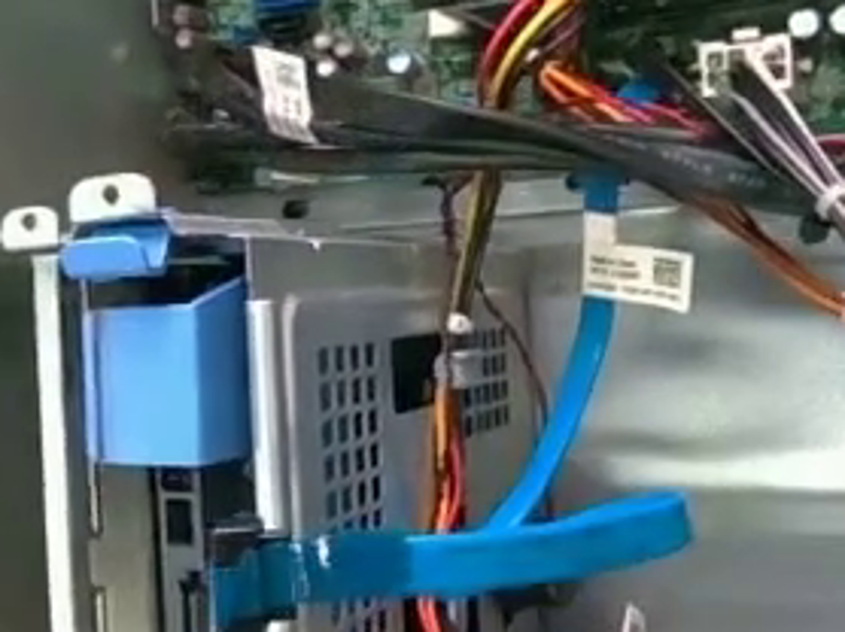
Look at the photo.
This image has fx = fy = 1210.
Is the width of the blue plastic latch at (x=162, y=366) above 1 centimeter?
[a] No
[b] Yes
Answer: b
